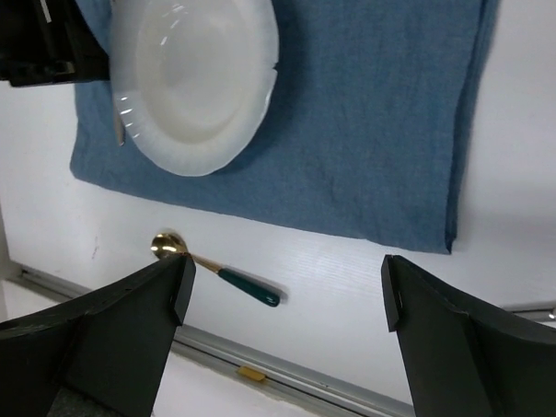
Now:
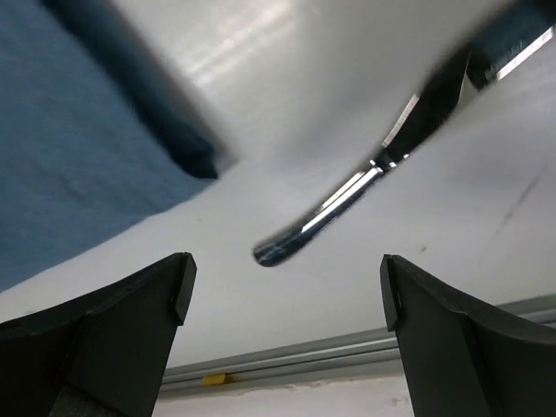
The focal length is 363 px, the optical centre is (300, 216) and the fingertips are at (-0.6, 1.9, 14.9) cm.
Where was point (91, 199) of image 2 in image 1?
[341, 205]
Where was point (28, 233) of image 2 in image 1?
[266, 191]
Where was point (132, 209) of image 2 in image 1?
[364, 229]
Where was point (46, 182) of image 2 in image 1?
[320, 176]
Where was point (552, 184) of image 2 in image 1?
out of view
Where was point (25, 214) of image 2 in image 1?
[279, 181]
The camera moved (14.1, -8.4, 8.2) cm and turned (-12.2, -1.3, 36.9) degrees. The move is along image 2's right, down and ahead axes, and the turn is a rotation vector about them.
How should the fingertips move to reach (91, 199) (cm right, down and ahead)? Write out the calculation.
Match in image 1: (341, 205)
Lens distortion: small
Corrected for the turn = (341, 205) rotated by (12.2, 1.3, -36.9) degrees = (310, 105)
Shift in x = 310 - 91 = 219 px
Pixels from centre = 310 - 300 = 10 px
Depth = (focal length * move right - pixels from centre * move ahead) / shift = (363 * 14.1 - 10 * 8.2) / 219 = (5118.3 - 82) / 219 = 5036.3 / 219 = 23.0 cm
Right of the camera ~ -13.4 cm
Down from the camera ~ -1.1 cm
Offset = (right, down, depth) - fingertips = (-13.4, -1.1, 23.0) - (-0.6, 1.9, 14.9) = (-12.8, -3.0, 8.1) cm
Would closing now pinch that exact spot? no
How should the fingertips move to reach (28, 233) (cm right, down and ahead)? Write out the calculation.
Match in image 1: (266, 191)
Lens distortion: small
Corrected for the turn = (266, 191) rotated by (12.2, 1.3, -36.9) degrees = (240, 141)
Shift in x = 240 - 28 = 212 px
Pixels from centre = 240 - 300 = -60 px
Depth = (focal length * move right - pixels from centre * move ahead) / shift = (363 * 14.1 - (-60) * 8.2) / 212 = (5118.3 - (-492)) / 212 = 5610.3 / 212 = 26.5 cm
Right of the camera ~ -20.1 cm
Down from the camera ~ 1.3 cm
Offset = (right, down, depth) - fingertips = (-20.1, 1.3, 26.5) - (-0.6, 1.9, 14.9) = (-19.5, -0.6, 11.6) cm
Would closing now pinch that exact spot? no
